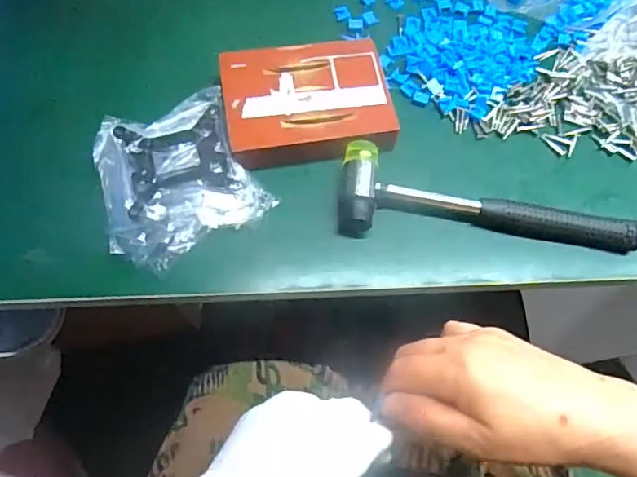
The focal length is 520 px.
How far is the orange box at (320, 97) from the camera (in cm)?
44.3
